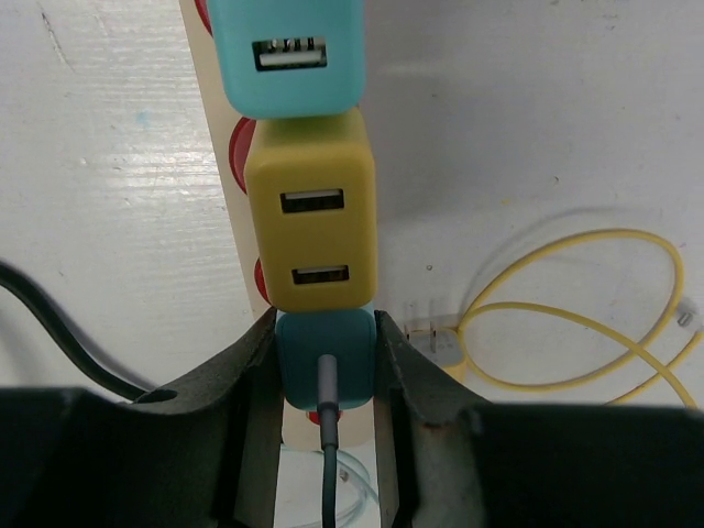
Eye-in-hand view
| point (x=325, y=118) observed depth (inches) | 3.3 |
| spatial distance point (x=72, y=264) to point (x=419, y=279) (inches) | 5.9 |
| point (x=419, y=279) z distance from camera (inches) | 7.8 |
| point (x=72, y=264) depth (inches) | 7.0 |
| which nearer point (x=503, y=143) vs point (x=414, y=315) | point (x=503, y=143) |
